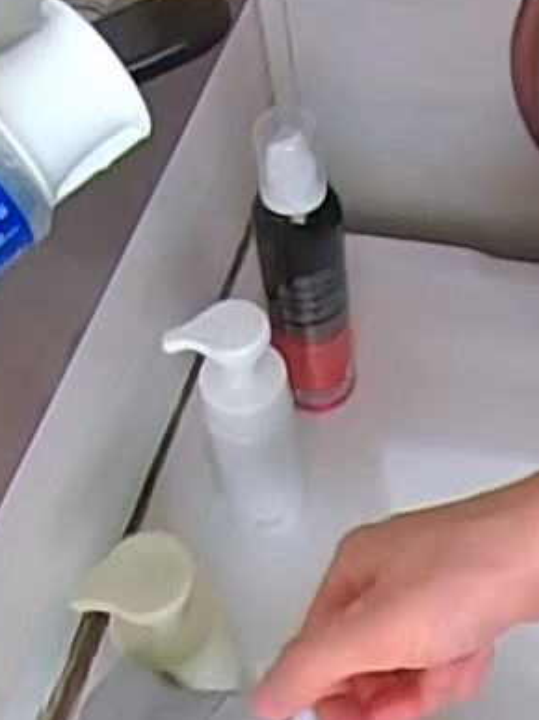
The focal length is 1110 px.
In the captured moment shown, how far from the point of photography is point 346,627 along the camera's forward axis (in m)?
0.407

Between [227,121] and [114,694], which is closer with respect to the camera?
[114,694]

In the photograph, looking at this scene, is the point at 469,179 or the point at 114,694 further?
the point at 469,179

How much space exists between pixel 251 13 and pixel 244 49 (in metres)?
0.030

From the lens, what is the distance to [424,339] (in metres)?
0.731

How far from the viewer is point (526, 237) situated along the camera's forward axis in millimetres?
815

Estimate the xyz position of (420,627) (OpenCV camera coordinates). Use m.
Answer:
(0.053, 0.092, 0.395)

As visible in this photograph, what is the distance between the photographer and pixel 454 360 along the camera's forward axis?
727 millimetres

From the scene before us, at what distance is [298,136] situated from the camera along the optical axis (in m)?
0.538

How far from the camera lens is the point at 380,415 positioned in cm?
71.6

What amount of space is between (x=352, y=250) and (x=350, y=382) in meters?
0.091

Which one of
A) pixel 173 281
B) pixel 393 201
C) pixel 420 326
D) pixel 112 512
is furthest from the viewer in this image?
pixel 393 201

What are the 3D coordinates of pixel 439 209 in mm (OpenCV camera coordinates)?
(127, -112, 810)

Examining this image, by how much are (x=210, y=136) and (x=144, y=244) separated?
177 millimetres

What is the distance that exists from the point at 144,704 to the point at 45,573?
0.301ft

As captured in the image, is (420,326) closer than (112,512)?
No

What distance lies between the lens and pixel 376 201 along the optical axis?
2.681 ft

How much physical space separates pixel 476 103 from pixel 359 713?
0.419 m

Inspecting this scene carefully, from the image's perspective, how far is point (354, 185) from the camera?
0.810m

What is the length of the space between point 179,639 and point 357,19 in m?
0.379

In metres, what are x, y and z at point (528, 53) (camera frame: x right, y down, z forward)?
(0.162, -0.191, 0.667)

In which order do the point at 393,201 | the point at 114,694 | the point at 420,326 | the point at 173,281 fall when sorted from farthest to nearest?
the point at 393,201 > the point at 420,326 > the point at 173,281 > the point at 114,694

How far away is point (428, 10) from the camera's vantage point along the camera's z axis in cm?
64.4
